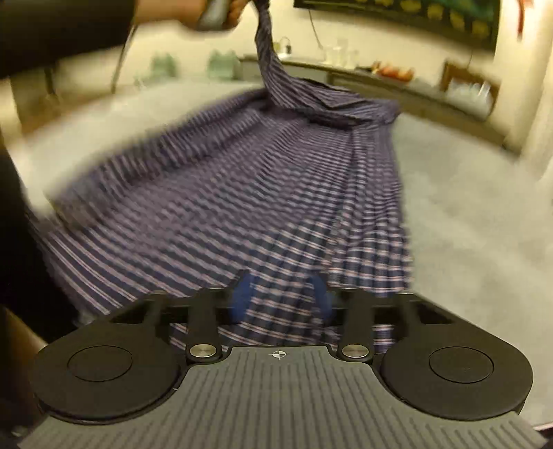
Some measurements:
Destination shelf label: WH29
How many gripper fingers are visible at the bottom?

Two

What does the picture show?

A dark checked cloth lies across a pale tabletop in a room, partly lifted at the far end, with a black and grey gripper in the foreground.

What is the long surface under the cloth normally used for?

Putting things on

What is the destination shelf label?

WH29

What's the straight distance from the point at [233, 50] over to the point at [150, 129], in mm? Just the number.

1710

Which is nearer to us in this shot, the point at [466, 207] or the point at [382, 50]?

point at [466, 207]

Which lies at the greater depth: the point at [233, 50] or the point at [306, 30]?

point at [233, 50]

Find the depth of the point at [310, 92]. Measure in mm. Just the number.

559

